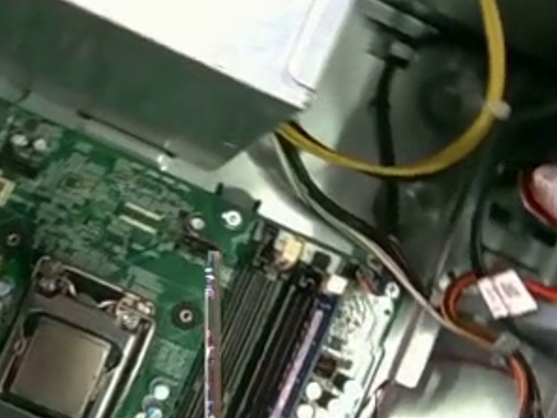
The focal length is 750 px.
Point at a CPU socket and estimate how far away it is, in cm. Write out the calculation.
Position in the image: (81, 336)
Endpoints: (7, 338), (128, 385)
Size in pixels = √((128 − 7)² + (385 − 338)²) = 130 px
Physical size ≈ 5.1 cm
Distance = focal length × physical size / size in pixels = 750 × 5.1 / 130 = 29.4 cm
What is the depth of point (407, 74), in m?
0.323
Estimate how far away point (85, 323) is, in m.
0.291
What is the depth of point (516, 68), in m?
0.320
